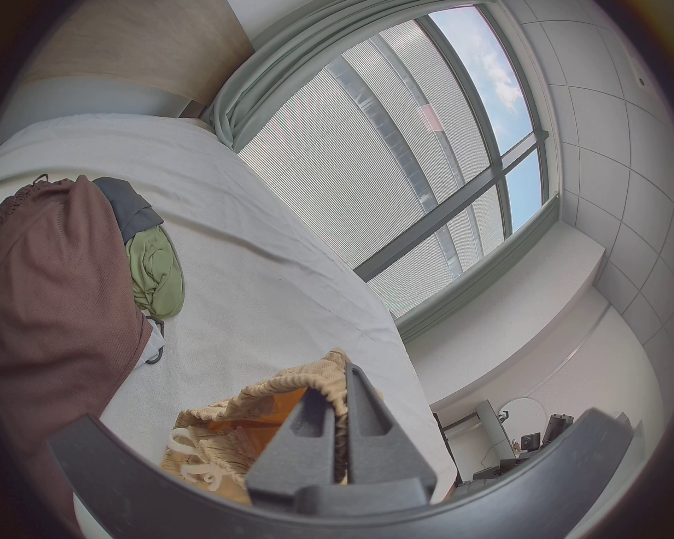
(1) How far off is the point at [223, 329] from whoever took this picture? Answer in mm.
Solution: Approximately 279 mm
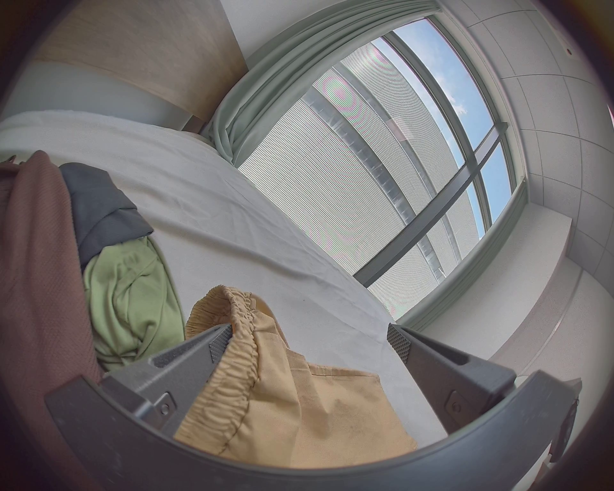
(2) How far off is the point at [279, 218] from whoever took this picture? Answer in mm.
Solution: Approximately 843 mm
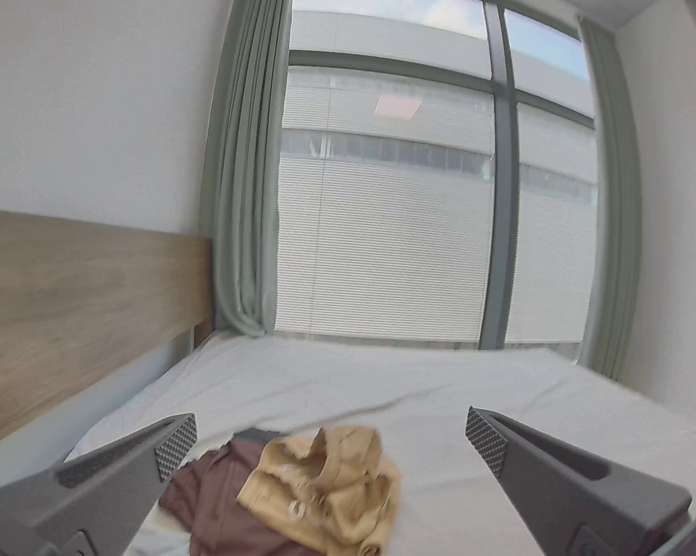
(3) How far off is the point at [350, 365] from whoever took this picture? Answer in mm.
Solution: Approximately 1218 mm
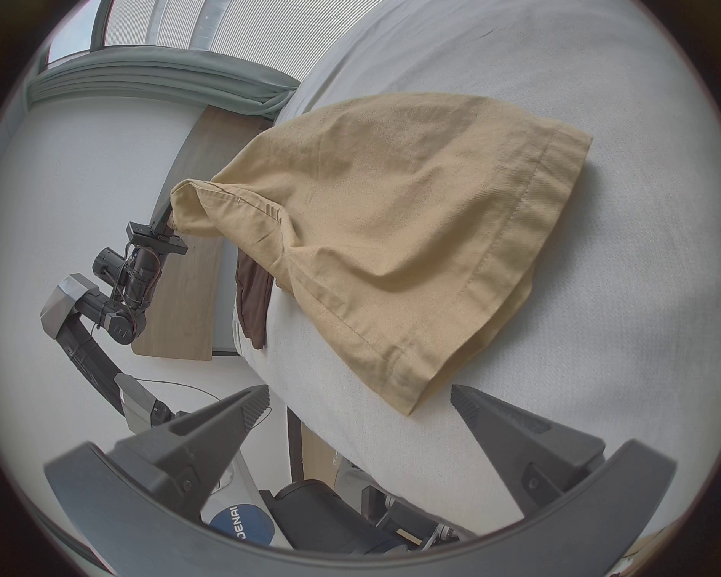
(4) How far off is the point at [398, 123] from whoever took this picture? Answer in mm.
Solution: Approximately 118 mm
